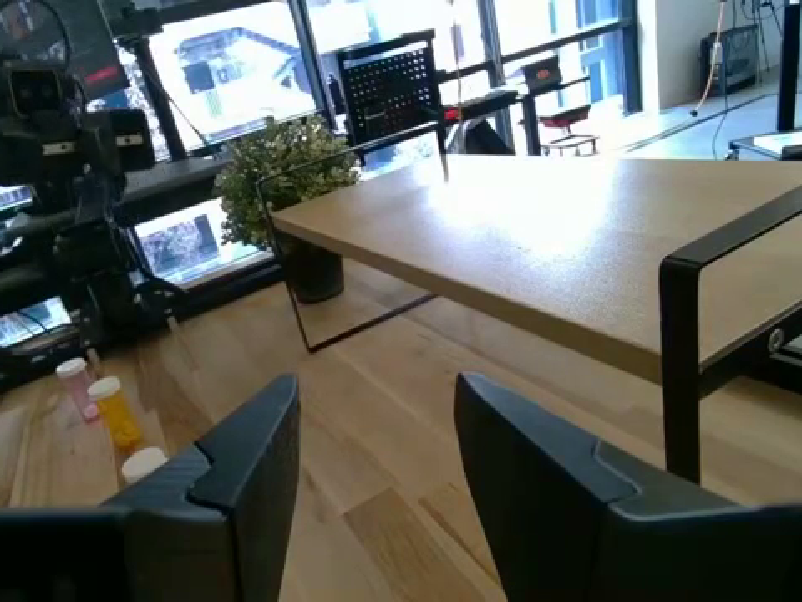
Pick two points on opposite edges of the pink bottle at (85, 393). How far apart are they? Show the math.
Physical size ≈ 6.6 cm
Opposite edges: (67, 362), (97, 414)
Size in pixels = √((97 − 67)² + (414 − 362)²) = 60 px
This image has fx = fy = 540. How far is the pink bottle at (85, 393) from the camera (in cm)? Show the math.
Distance = focal length × physical size / size in pixels = 540 × 6.6 / 60 = 59.4 cm
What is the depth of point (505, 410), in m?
0.09
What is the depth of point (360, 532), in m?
0.33
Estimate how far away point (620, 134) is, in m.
3.58
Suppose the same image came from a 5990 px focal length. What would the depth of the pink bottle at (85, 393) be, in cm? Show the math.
Distance = focal length × physical size / size in pixels = 5990 × 6.6 / 60 = 658.9 cm
